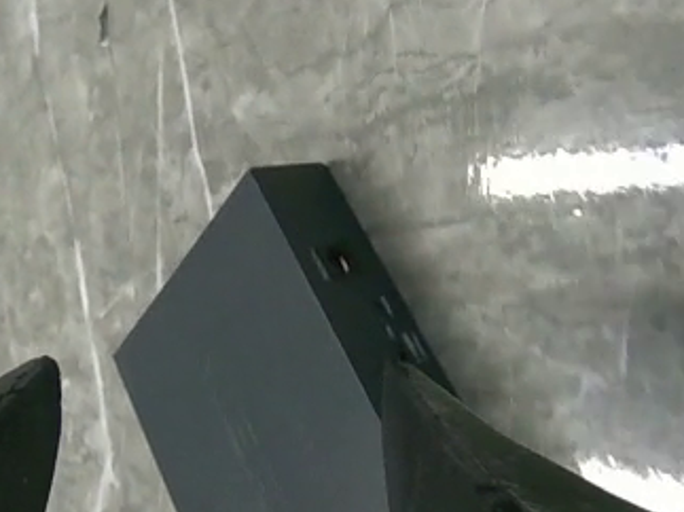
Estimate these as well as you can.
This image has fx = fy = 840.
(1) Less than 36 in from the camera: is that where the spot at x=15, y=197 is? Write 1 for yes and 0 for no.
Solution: 1
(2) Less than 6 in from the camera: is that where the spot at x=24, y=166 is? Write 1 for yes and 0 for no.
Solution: 0
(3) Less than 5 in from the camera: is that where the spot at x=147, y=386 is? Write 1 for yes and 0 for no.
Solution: 0
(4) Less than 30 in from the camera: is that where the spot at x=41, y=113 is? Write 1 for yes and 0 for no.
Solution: 1
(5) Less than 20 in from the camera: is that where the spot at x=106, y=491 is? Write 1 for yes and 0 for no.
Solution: 1
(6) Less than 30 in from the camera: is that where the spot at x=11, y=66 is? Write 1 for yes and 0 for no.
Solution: 1
